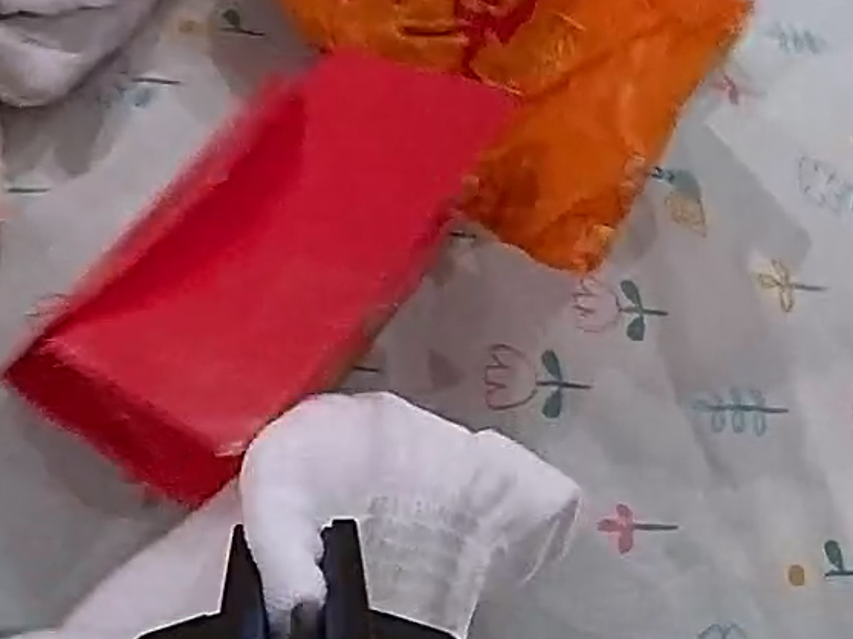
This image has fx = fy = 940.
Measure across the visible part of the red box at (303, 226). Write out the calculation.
Real size ~ 9.7 cm
Edge pixels: (98, 449), (444, 75)
Size in pixels = sqrt((444 - 98)**2 + (449 - 75)**2) = 510 px
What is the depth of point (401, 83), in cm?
17.6
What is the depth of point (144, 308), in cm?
15.5
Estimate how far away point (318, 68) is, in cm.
18.3
